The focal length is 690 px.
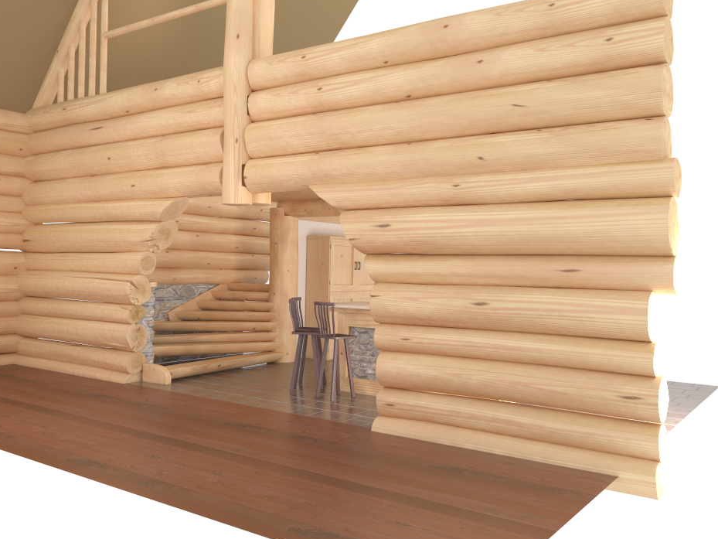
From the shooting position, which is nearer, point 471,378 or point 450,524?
point 450,524

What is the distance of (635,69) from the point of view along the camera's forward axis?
6.20 metres

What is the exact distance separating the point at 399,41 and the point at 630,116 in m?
2.64

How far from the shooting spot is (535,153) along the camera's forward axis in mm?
6614

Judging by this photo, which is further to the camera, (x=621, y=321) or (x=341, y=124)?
(x=341, y=124)

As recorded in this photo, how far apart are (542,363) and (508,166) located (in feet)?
6.40

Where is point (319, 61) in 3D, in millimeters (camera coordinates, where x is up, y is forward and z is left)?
(2497, 8209, 474)

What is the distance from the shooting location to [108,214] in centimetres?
1056

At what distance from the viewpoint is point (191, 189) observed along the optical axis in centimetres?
949

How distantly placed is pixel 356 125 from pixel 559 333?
3.24m

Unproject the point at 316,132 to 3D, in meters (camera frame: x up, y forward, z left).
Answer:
(1.64, 8.18, 0.51)

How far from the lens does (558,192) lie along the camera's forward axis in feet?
21.5

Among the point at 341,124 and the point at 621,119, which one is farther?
the point at 341,124

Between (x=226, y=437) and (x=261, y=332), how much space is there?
556cm

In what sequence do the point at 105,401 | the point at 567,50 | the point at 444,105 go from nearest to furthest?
the point at 567,50 < the point at 444,105 < the point at 105,401

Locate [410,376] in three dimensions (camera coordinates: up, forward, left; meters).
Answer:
(-1.15, 7.36, -0.55)

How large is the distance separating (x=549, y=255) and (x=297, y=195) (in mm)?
6054

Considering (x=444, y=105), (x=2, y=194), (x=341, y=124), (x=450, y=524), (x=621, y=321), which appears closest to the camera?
(x=450, y=524)

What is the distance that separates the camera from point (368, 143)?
7883mm

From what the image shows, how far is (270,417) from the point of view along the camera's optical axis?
8122 millimetres

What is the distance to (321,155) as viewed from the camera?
8181 mm

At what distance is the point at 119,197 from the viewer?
10.5 metres

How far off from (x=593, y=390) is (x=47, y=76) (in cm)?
1028
